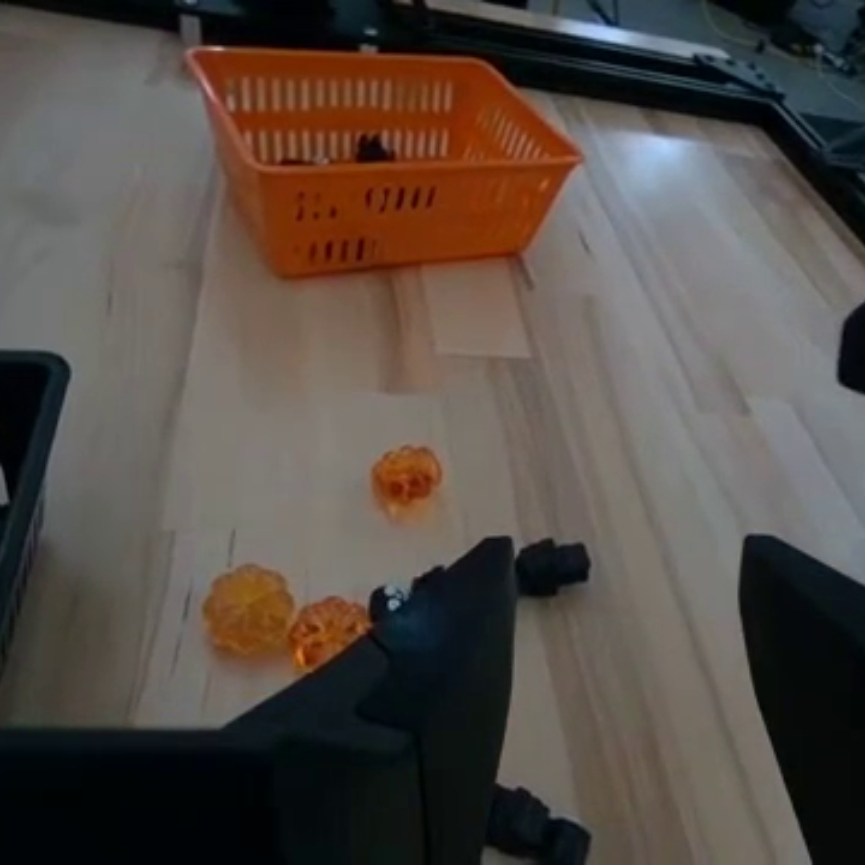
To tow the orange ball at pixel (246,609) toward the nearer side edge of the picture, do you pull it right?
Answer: No
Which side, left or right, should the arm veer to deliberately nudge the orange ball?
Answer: Left
